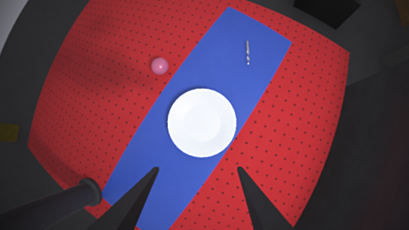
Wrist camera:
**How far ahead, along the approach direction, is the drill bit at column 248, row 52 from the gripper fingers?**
Approximately 30 centimetres

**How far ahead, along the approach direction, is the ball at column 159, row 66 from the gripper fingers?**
Approximately 26 centimetres

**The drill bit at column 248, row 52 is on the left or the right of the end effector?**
Right

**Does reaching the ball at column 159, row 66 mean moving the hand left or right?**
Left

